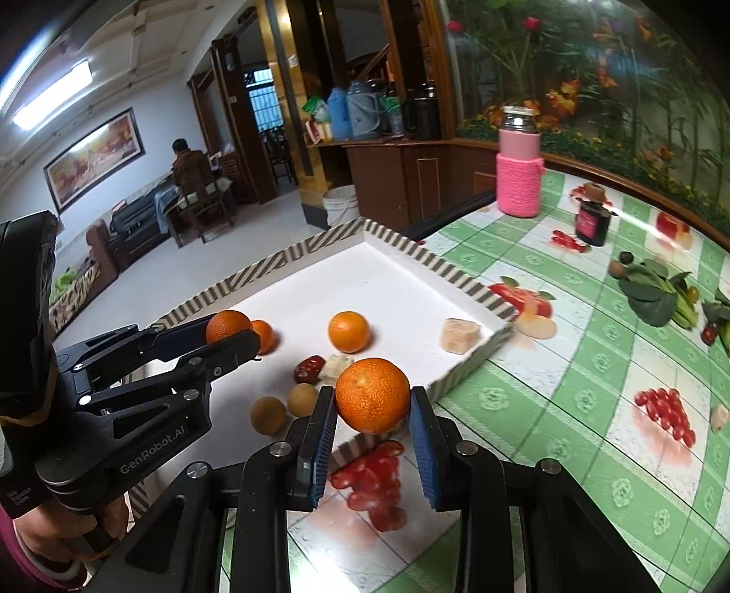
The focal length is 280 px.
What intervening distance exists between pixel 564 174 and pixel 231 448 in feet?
2.229

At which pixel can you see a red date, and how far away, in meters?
[309, 369], 0.210 meters

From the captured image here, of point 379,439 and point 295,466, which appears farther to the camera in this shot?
point 379,439

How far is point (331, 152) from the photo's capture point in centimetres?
173.7

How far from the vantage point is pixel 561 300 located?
250mm

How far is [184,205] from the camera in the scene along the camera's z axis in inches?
94.62

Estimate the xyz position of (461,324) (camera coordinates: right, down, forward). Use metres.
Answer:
(0.077, 0.000, 0.223)

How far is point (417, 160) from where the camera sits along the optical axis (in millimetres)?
1232

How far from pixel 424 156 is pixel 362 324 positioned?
1.329m

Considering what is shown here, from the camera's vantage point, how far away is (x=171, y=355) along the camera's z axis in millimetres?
143

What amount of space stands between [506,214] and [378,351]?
35.5 centimetres

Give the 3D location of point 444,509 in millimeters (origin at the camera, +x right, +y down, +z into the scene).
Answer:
(22, 52, 65)

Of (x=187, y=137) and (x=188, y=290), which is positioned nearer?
(x=188, y=290)

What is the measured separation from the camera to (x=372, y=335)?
0.812 ft

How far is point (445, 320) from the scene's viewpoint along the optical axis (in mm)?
250

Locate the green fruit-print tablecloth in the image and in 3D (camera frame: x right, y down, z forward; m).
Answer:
[570,365], at (0.176, 0.035, 0.196)

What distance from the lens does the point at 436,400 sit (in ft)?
0.643

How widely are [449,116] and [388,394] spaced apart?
1440 mm

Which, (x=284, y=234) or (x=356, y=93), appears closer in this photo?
(x=356, y=93)
